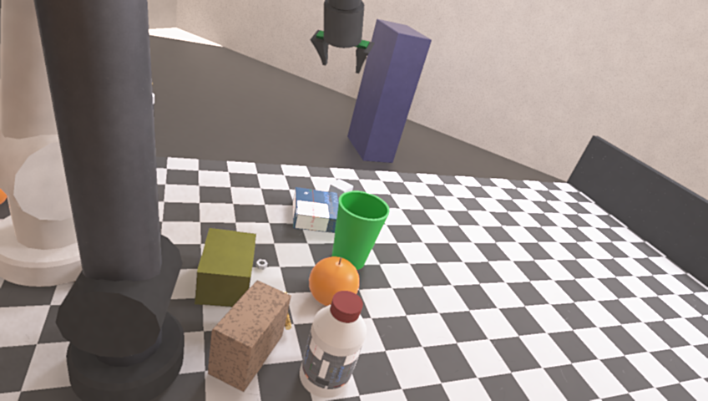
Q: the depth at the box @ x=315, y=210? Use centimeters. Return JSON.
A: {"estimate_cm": 68.8}
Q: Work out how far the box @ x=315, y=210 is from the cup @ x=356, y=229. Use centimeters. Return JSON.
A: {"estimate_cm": 12.9}
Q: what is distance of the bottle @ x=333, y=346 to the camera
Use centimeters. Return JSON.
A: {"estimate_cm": 40.5}
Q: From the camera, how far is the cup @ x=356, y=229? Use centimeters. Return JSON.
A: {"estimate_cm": 58.0}
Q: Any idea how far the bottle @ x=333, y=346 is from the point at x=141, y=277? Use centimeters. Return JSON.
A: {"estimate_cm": 18.0}
